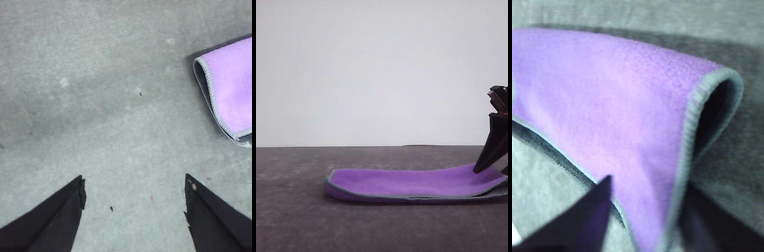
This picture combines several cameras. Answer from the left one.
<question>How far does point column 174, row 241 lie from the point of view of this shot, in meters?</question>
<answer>0.262 m</answer>
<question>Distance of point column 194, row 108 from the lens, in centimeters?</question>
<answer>27.4 cm</answer>
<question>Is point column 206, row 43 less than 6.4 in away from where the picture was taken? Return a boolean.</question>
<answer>False</answer>
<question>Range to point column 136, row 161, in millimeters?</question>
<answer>260 mm</answer>
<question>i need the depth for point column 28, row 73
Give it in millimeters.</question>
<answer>246 mm</answer>
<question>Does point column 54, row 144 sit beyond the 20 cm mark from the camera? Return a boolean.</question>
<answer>True</answer>
